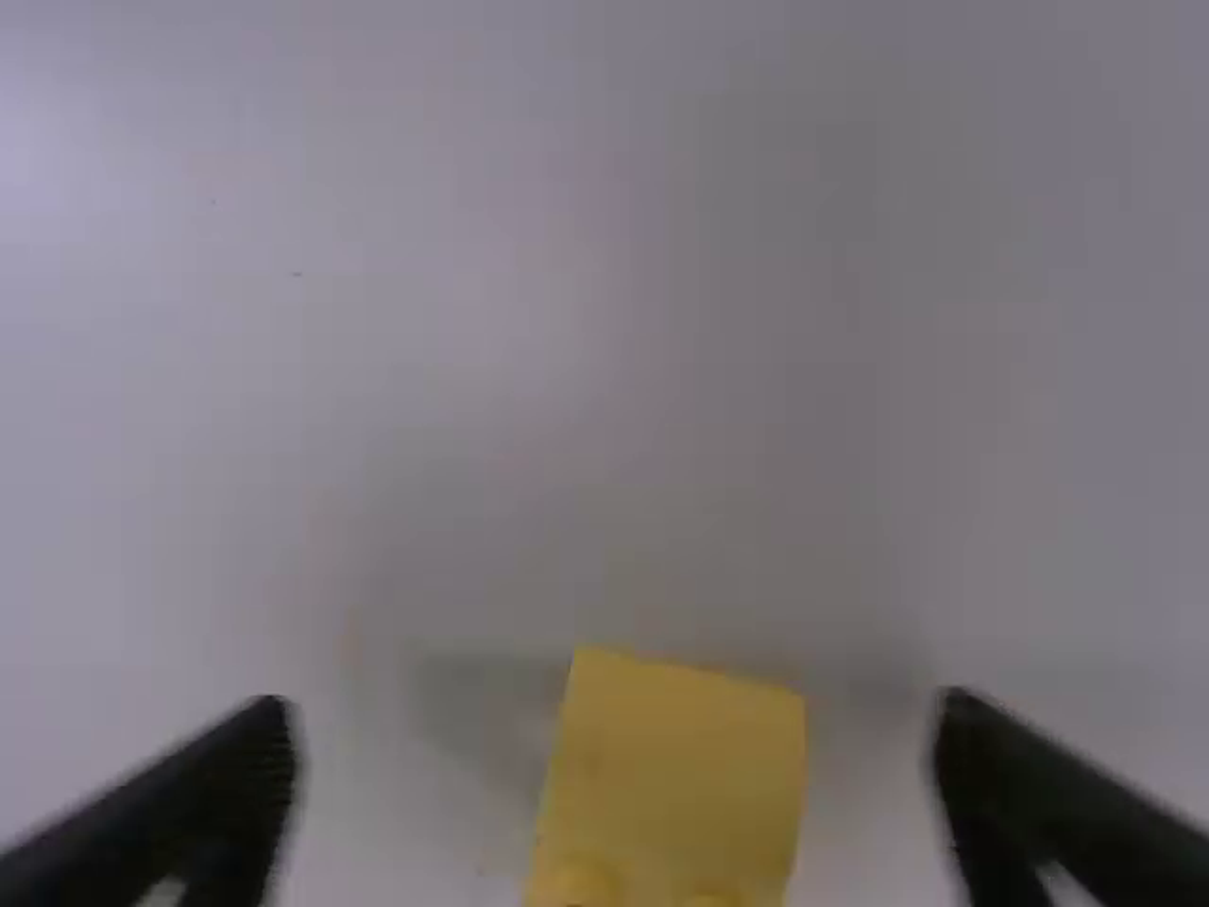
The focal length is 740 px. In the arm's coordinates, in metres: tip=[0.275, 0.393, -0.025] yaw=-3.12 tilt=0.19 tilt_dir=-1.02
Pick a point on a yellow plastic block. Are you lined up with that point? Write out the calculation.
Yellow plastic block: pixel (677, 764)
Where the gripper would land: (612, 733)
Offset right in the picture: about 0.009 m
Offset up in the picture: about 0.002 m
Picture right, in the arm's axes = (cos(yaw), sin(yaw)) = (cos(-3.12), sin(-3.12)) = (-1.000, -0.022)
Picture up, in the arm's axes = (-sin(yaw), cos(yaw)) = (0.022, -1.000)
Move = offset right * picture right + offset up * picture up = 0.009 * (-1.000, -0.022) + 0.002 * (0.022, -1.000) = (-0.009, -0.002) m
Goal = tip + move = (0.275, 0.393) + (-0.009, -0.002) = (0.266, 0.391) m
Length of the move = sqrt((-0.009)^2 + (-0.002)^2) = 0.009 m
Lined up (within 0.02 m)? 0.009 < 0.02, so yes
